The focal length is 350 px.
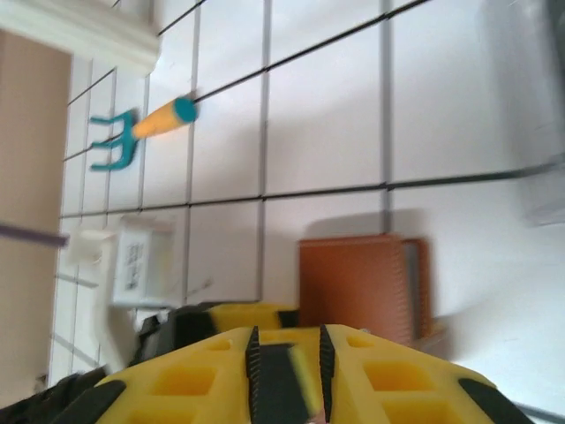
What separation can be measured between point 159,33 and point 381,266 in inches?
14.73

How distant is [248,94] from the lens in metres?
0.281

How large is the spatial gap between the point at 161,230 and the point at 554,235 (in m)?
0.168

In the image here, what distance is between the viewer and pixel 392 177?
7.57 inches

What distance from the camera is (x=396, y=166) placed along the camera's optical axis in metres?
0.191

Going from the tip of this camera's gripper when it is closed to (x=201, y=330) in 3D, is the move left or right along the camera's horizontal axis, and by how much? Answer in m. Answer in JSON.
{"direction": "left", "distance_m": 0.049}

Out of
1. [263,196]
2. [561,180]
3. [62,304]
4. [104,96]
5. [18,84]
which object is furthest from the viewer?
[18,84]

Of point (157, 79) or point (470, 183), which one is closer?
point (470, 183)

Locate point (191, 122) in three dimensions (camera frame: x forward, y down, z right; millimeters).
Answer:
(330, -89, -86)

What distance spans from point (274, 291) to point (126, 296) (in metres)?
0.113

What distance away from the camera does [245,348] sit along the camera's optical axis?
0.248ft

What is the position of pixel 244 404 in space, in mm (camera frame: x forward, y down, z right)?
(68, 37, -7)

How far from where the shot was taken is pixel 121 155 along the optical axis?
424 millimetres

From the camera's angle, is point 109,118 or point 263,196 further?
point 109,118

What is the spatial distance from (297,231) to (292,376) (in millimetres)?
101

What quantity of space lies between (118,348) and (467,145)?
194 mm

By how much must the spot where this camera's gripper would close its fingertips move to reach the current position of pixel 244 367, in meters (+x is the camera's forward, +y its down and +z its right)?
(-0.023, -0.004, -0.010)

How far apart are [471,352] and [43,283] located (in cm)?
70.1

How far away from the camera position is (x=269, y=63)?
266 millimetres

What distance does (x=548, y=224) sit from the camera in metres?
0.144

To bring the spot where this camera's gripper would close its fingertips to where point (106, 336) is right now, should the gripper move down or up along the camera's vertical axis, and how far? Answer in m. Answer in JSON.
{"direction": "down", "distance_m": 0.021}

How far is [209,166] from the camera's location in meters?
0.311

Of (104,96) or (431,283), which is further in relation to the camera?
(104,96)

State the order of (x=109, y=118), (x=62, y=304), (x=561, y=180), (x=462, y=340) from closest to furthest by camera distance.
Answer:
(x=561, y=180) < (x=462, y=340) < (x=109, y=118) < (x=62, y=304)

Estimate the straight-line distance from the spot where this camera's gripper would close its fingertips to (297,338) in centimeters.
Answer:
8.0

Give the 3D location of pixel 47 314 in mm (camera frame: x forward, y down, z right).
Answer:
(628, 180, -428)

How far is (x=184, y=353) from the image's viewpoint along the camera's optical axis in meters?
0.074
